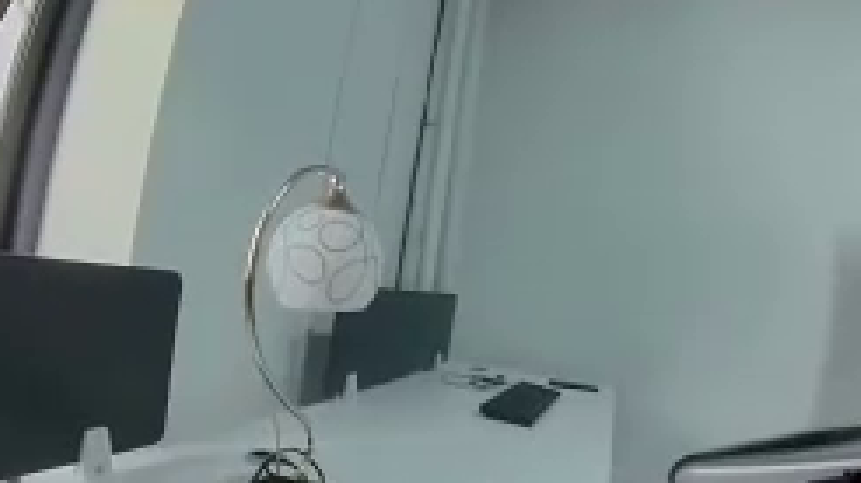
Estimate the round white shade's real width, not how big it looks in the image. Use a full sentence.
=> The span of the round white shade from edge to edge is 0.120m.
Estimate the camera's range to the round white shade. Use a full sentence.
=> In camera coordinates, the round white shade has a depth of 0.534m.
